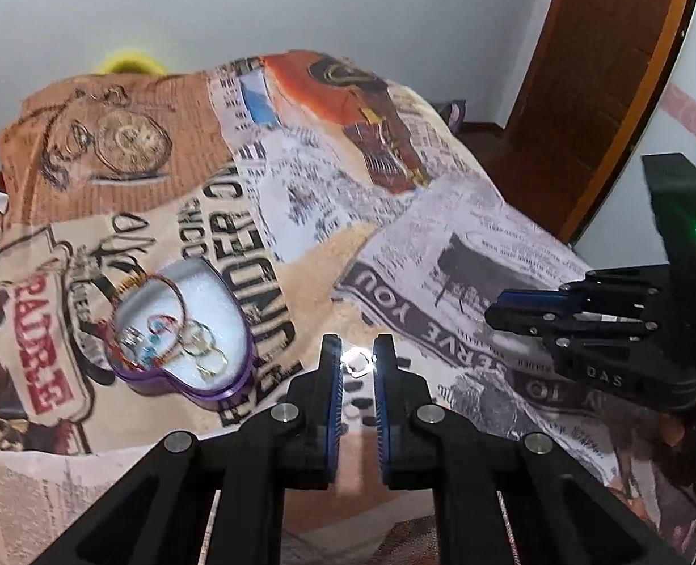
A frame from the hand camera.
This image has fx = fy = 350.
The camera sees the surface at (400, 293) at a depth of 241 millimeters.
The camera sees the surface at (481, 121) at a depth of 1918 millimeters.
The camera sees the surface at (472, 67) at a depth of 1554 millimeters.
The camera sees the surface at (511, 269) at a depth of 294 millimeters.
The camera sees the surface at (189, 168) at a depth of 449 millimeters.
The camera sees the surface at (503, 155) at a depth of 1818 millimeters.
